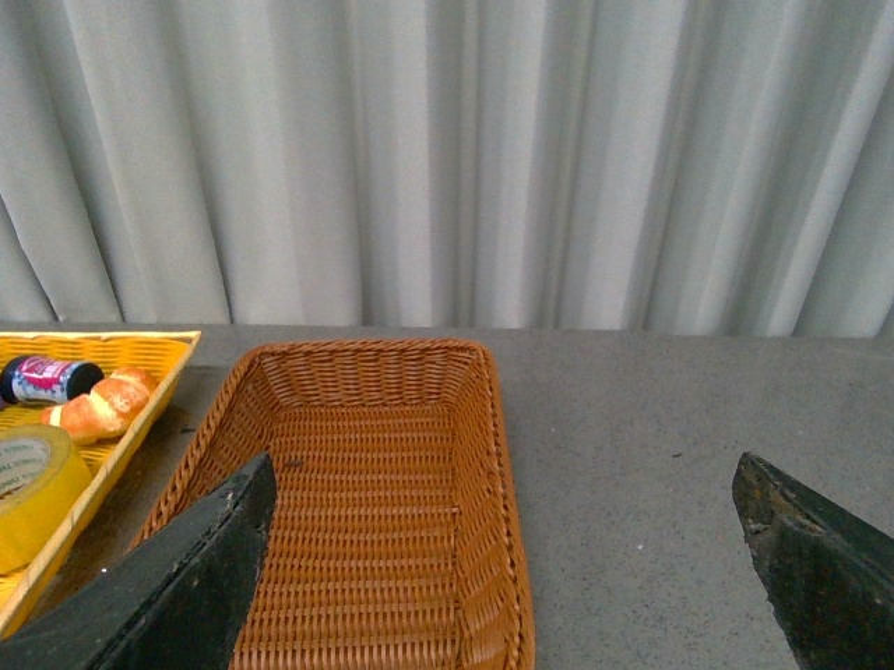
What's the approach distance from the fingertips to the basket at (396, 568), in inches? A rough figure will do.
7 in.
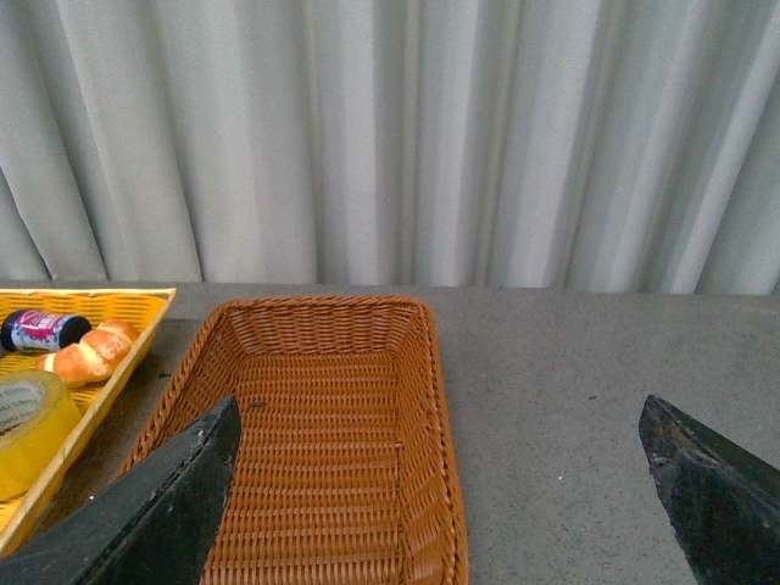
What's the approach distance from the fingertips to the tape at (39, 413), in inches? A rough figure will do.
9 in.
